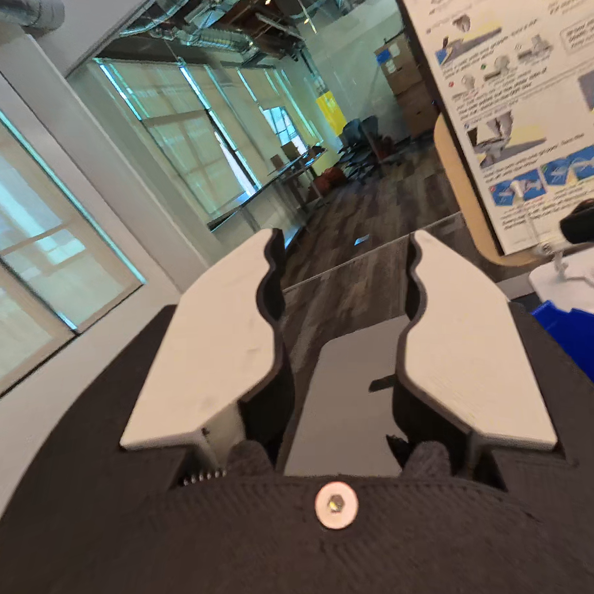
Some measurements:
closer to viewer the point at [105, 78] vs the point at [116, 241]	The point at [116, 241].
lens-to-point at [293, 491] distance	0.06 metres.
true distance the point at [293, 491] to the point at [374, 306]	2.31 metres.
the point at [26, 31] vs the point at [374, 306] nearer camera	The point at [374, 306].
